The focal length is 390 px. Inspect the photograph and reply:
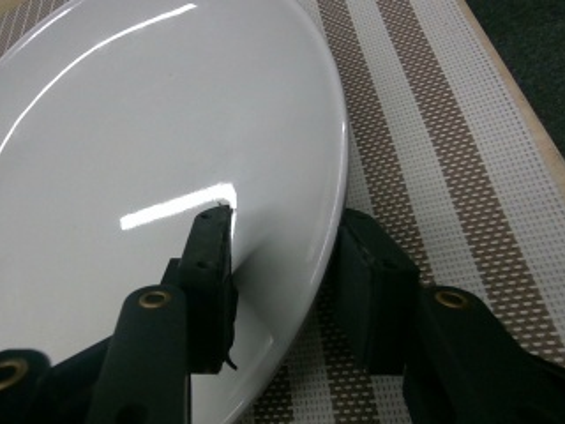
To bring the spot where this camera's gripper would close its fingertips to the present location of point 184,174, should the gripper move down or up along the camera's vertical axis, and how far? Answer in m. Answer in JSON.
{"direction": "up", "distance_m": 0.020}

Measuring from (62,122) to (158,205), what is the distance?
3.32 inches

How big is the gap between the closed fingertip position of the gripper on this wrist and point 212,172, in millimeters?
33

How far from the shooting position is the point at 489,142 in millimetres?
124

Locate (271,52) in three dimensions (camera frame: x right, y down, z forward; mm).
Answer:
(-4, -54, 128)

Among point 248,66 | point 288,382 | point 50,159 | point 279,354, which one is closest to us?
point 279,354

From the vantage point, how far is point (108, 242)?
134 millimetres

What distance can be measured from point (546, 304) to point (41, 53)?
22.8cm

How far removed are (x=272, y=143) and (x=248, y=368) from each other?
2.51 inches

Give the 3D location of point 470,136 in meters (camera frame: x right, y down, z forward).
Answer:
(0.059, -0.024, 0.127)

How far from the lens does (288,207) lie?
97 millimetres

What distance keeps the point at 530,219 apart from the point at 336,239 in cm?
6.2

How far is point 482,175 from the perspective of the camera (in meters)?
0.120

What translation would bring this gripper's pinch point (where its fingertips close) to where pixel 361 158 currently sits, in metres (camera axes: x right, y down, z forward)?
(0.029, -0.025, 0.023)

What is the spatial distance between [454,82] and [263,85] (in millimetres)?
66

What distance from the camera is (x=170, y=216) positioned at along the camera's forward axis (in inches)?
4.96

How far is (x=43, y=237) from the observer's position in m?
0.152

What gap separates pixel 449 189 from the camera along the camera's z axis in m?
0.122

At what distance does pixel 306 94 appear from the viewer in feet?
0.350

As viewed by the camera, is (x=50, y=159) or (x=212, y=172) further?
(x=50, y=159)

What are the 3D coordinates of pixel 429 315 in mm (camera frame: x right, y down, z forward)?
(25, 17, 67)

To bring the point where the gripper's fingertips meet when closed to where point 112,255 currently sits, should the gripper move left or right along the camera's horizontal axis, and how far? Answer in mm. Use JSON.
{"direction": "left", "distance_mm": 58}

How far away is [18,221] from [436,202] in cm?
16.8

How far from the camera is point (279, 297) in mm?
84

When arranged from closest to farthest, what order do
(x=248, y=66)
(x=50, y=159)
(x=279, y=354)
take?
(x=279, y=354) → (x=248, y=66) → (x=50, y=159)

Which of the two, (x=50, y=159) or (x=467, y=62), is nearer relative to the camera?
(x=467, y=62)

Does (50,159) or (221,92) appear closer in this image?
(221,92)
